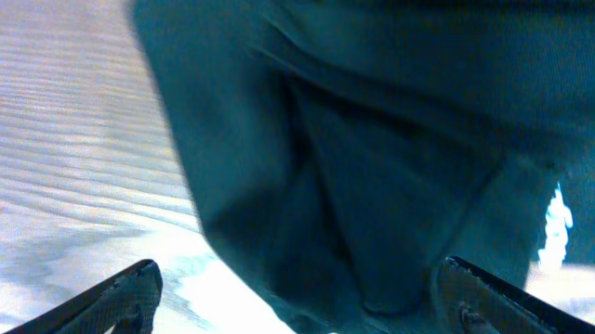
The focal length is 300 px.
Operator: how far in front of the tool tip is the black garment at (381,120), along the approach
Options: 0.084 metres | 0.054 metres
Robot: 0.084 metres
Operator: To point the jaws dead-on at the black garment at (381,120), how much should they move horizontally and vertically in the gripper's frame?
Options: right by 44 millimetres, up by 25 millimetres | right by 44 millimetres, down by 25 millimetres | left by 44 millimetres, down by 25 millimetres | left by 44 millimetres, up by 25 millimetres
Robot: right by 44 millimetres, up by 25 millimetres
